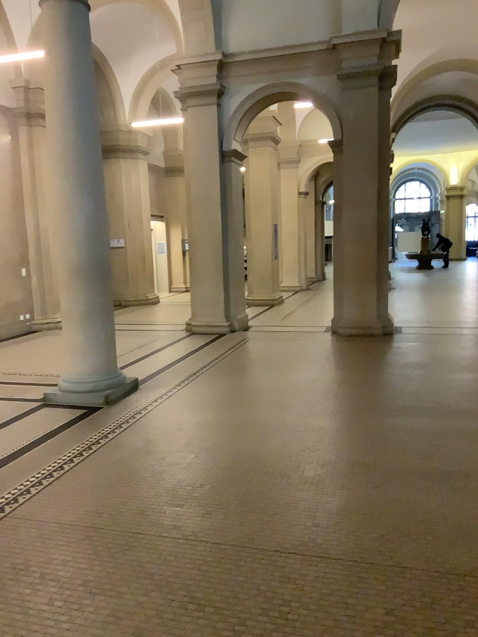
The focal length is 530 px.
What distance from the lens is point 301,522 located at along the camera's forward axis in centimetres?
293

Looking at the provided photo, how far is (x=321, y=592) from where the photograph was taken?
2.35 metres

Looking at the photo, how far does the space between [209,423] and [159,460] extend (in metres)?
0.82

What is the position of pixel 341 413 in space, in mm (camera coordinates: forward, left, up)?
(4688, -914, -901)

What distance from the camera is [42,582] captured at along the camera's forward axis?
2.48 metres

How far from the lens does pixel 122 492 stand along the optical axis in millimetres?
3352

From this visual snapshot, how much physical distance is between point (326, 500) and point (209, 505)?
27.7 inches

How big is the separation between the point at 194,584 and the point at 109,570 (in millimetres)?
438

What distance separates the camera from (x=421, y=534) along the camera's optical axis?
9.07ft

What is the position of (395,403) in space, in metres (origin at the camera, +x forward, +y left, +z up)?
(4.85, -1.45, -0.84)

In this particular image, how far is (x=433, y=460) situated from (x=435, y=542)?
1.05 m

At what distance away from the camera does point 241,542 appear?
2.76 meters

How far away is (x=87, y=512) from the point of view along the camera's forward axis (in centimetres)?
311

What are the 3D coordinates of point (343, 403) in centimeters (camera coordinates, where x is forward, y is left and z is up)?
(493, -98, -85)

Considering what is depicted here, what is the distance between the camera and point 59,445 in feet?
13.7

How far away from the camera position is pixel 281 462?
3740 mm
